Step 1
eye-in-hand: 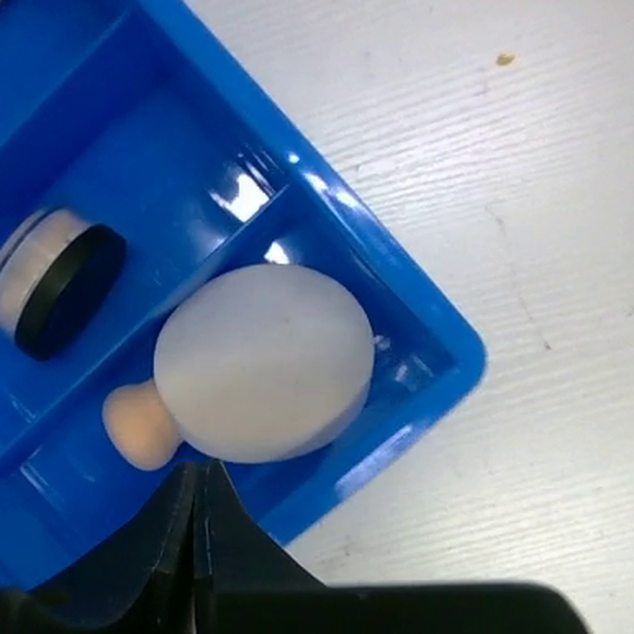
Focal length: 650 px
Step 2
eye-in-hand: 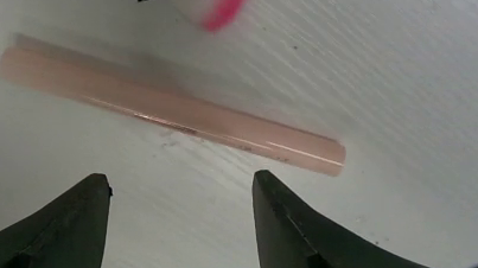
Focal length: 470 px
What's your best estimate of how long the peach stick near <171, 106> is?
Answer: Approximately 13.5 cm.
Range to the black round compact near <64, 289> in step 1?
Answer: About 23.8 cm.
